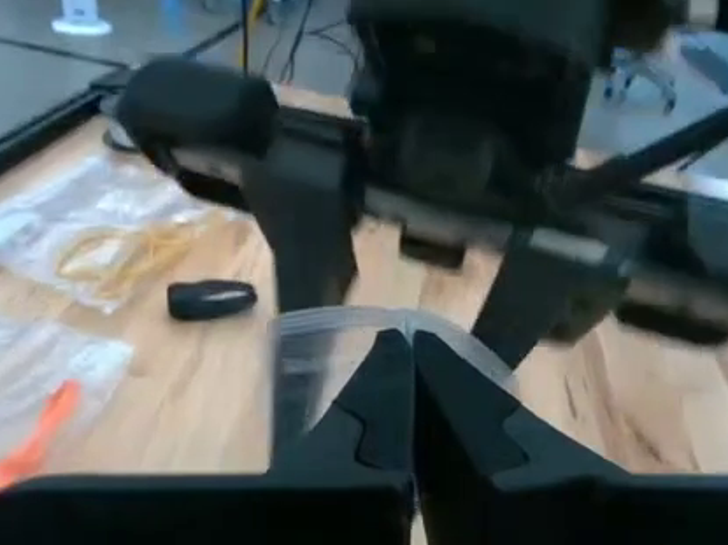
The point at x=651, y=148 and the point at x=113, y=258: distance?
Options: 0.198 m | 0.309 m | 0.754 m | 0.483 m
0.483 m

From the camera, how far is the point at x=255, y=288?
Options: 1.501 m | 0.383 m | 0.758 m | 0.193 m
0.383 m

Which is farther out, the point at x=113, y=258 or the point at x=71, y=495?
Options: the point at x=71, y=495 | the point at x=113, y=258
the point at x=113, y=258

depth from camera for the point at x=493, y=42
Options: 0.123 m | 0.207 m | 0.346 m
0.123 m

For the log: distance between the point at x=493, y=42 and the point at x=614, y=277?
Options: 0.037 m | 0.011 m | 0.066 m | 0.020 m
0.066 m

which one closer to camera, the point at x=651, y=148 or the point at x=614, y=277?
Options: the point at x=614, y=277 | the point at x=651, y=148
the point at x=614, y=277

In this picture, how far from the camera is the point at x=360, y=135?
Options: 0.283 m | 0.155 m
0.155 m

